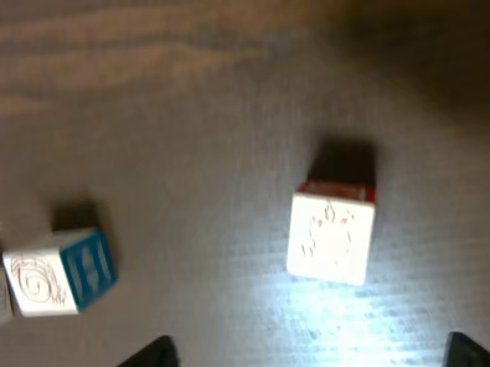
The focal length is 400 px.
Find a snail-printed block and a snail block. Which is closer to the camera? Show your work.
Snail-printed block: pixel (334, 208), depth ≈ 14.4 cm
Snail block: pixel (61, 268), depth ≈ 17.1 cm
Comparison: 14.4 < 17.1
Closer to the camera: snail-printed block
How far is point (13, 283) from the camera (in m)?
0.177
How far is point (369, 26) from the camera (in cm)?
15.2
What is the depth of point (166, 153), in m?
0.180
